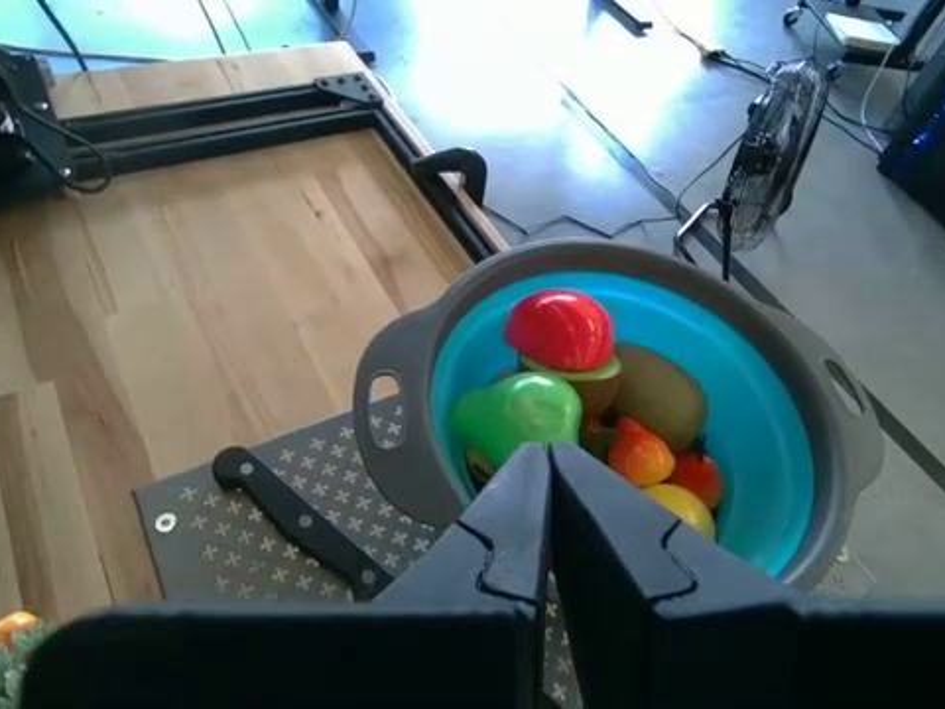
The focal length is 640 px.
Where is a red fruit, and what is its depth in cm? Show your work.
Position in the image: (558, 327)
Endpoints: (504, 330), (613, 330)
Span in pixels = 613 − 504 = 109 px
Actual span ≈ 5.4 cm
Distance = focal length × actual span / span in pixels = 640 × 5.4 / 109 = 31.7 cm
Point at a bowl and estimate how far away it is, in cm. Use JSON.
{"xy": [794, 440], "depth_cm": 30.8}
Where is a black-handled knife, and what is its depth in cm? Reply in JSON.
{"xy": [239, 471], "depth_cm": 30.2}
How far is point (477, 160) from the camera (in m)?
0.68
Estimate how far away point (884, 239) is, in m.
2.33
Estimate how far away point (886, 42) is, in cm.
302.4
